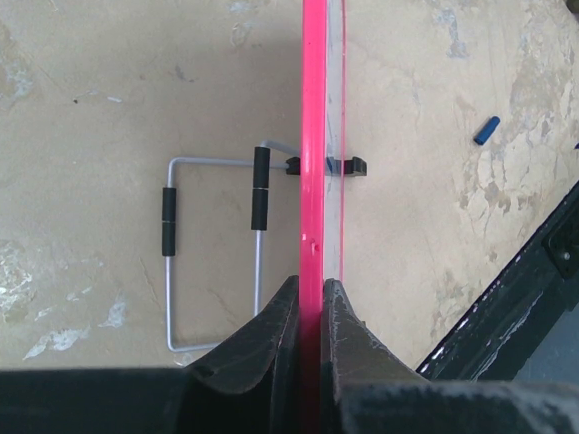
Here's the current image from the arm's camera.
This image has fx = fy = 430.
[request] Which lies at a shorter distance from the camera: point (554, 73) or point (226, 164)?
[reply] point (226, 164)
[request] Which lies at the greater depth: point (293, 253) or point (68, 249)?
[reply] point (293, 253)
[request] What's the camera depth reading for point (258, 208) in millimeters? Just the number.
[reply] 367
